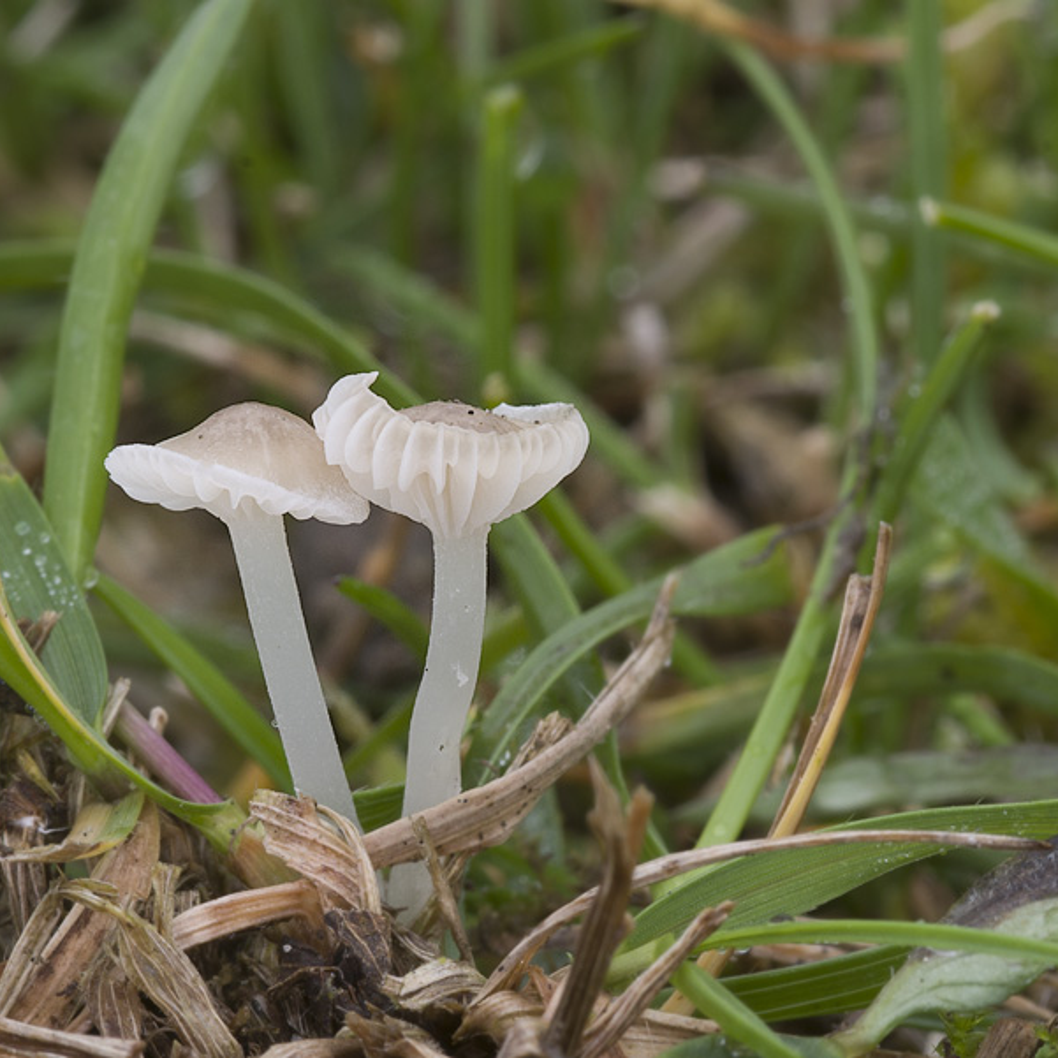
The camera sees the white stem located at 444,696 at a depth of 0.107 m.
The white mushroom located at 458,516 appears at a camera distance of 0.101 m.
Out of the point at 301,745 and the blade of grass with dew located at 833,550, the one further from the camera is the blade of grass with dew located at 833,550.
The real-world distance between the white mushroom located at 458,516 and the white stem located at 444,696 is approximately 0.011 m.
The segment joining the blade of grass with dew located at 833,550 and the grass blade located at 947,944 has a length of 0.038 m.
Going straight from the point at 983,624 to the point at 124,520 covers 0.075 m.
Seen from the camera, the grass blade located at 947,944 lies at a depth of 0.098 m.
